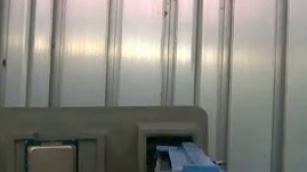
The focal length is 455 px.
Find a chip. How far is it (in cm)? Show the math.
Position in the image: (50, 167)
Endpoints: (27, 168), (76, 168)
Size in pixels = 76 - 27 = 49 px
Physical size ≈ 3.2 cm
Depth = focal length · physical size / size in pixels = 455 · 3.2 / 49 = 29.7 cm
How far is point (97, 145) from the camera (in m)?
0.31
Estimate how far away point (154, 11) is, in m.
0.33
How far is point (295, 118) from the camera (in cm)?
32.6
